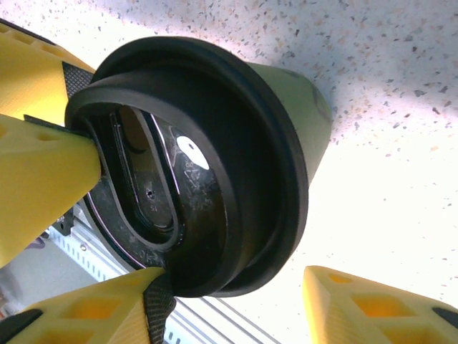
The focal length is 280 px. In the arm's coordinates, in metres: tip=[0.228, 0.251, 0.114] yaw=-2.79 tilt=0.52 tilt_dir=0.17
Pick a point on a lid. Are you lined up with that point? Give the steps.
Lid: pixel (250, 180)
Spot straight below the gripper: (234, 279)
Error right in the picture ~ 0.009 m
Error up in the picture ~ 0.040 m
Picture right, in the arm's axes = (cos(yaw), sin(yaw)) = (cos(-2.79), sin(-2.79)) = (-0.939, -0.344)
Picture up, in the arm's axes = (-sin(yaw), cos(yaw)) = (0.344, -0.939)
Move = error right * picture right + error up * picture up = 0.009 * (-0.939, -0.344) + 0.040 * (0.344, -0.939) = (0.005, -0.041) m
Target = tip + move = (0.228, 0.251) + (0.005, -0.041) = (0.233, 0.210) m
Length of the move = sqrt(0.005**2 + (-0.041)**2) = 0.041 m
Lined up (within 0.02 m)? 0.041 >= 0.02, so no
